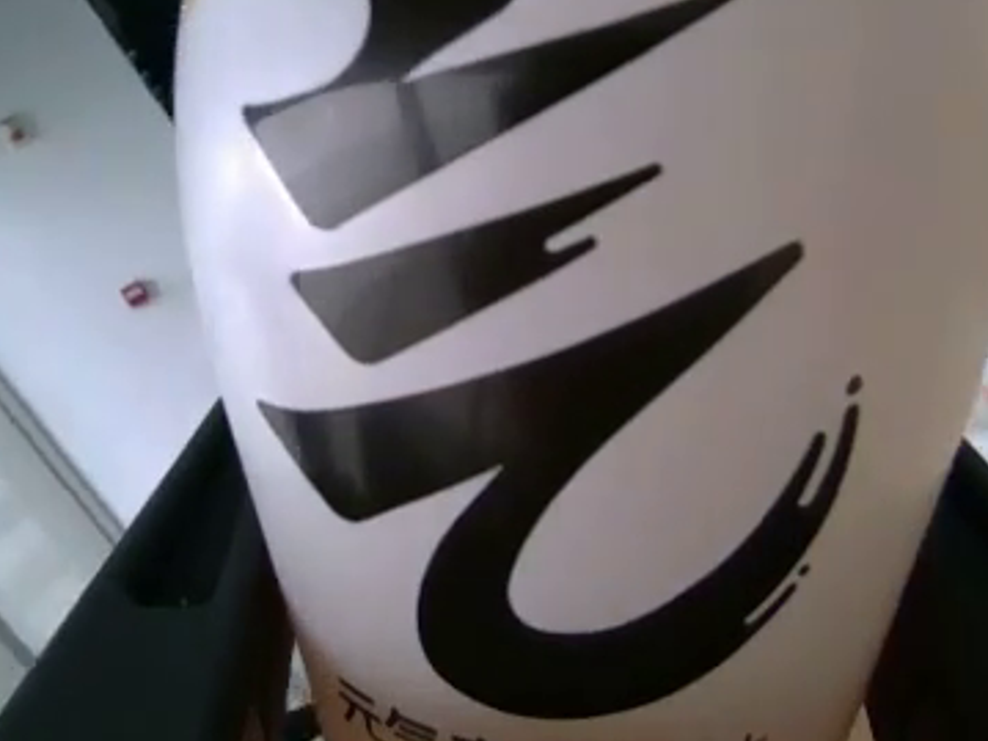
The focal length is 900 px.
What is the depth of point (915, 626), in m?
0.08
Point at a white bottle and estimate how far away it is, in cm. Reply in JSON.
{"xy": [612, 111], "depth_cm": 5.5}
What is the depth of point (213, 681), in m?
0.07
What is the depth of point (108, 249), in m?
3.49
